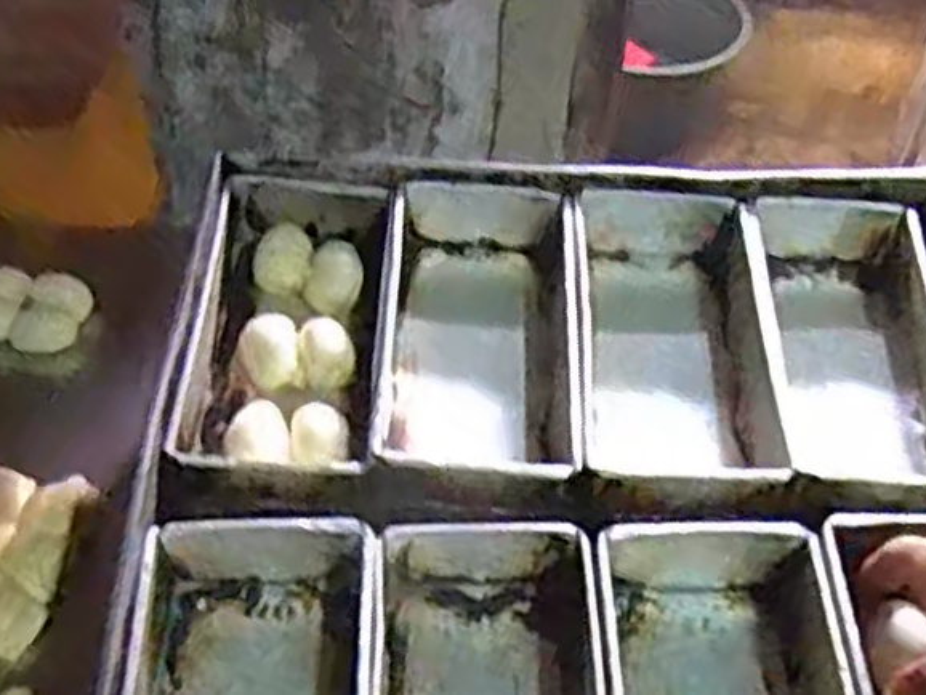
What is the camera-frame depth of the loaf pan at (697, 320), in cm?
60.4
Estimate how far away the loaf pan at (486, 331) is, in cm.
60.2
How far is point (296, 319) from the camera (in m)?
0.568
